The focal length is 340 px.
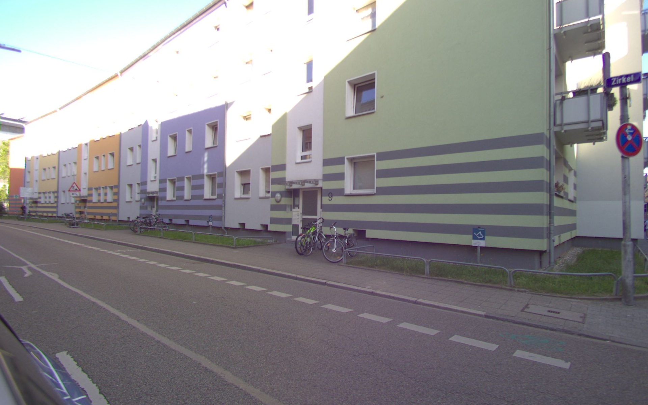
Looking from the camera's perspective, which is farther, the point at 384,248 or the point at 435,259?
the point at 384,248

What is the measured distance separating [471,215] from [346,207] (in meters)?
4.22

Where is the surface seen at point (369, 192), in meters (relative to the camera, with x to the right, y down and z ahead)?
(1.76, -0.30, 11.75)

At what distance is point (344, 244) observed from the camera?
1011 centimetres

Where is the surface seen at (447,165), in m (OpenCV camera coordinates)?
(3.68, -0.99, 9.63)

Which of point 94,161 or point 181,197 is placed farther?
point 94,161

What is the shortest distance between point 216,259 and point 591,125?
11.3 m

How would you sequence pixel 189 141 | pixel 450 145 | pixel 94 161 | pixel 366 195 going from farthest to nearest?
pixel 94 161 > pixel 189 141 > pixel 366 195 > pixel 450 145

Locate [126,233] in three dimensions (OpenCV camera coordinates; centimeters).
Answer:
(-1202, 192, 2104)

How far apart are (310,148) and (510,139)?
8.69 meters

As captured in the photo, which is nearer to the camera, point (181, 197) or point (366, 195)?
point (366, 195)

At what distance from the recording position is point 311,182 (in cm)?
1295

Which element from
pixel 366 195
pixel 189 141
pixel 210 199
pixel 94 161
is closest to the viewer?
pixel 366 195

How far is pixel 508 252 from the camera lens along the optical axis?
869 centimetres

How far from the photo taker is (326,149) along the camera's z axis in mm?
12694

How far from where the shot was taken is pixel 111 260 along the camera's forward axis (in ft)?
34.6

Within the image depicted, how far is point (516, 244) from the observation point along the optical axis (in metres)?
8.43

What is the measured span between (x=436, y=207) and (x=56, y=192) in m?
43.5

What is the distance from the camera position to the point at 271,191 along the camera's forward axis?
1470 cm

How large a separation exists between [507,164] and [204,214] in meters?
14.8

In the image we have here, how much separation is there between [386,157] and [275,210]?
18.6 ft

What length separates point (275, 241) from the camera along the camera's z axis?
1444 cm

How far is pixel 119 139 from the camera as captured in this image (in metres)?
27.7
